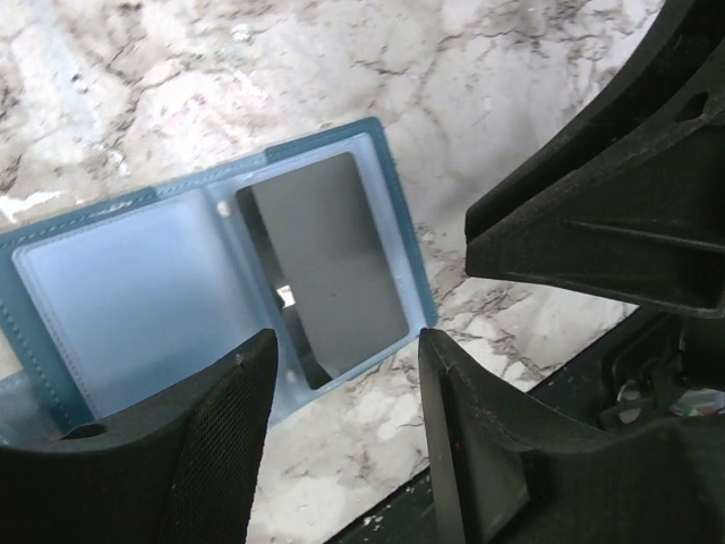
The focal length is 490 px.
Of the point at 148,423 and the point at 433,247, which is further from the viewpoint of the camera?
the point at 433,247

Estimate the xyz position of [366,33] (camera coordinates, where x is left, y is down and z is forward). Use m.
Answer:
(-0.002, -0.104, 0.215)

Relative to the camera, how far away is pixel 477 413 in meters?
0.082

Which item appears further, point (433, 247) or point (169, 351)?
point (433, 247)

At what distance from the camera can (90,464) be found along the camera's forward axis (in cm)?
4.8

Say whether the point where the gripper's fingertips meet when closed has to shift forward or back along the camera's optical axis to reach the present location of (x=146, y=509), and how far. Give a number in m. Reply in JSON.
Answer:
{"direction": "back", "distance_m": 0.089}

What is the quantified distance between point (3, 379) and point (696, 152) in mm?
220

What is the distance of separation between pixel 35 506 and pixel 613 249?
6.42 inches

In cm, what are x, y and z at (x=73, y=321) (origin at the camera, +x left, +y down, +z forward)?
(9.2, 1.6, 15.7)

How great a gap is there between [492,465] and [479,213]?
0.443 ft

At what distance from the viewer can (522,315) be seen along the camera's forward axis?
0.921 feet

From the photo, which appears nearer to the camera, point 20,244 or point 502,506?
point 502,506

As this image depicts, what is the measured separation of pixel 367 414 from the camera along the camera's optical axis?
0.229m

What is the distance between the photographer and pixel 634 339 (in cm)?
33.0

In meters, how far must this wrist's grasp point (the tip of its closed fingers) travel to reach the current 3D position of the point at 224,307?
0.058

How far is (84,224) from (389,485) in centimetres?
17.6

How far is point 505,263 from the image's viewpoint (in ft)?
0.557

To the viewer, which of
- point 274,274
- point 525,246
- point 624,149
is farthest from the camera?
point 274,274

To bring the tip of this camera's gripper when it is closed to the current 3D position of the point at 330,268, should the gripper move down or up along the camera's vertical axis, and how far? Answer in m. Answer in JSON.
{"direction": "up", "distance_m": 0.022}

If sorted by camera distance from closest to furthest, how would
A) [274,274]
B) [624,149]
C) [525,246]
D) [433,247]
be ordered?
1. [624,149]
2. [525,246]
3. [274,274]
4. [433,247]

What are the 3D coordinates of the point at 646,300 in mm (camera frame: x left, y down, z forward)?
(-92, 9, 157)

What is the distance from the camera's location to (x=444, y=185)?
0.799ft

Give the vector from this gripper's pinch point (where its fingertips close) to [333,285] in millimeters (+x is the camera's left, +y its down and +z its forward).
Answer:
(7, -15, 55)

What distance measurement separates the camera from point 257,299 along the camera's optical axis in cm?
18.9

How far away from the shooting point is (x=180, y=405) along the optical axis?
0.285 feet

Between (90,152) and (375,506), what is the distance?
0.195 metres

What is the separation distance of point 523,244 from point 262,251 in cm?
9.5
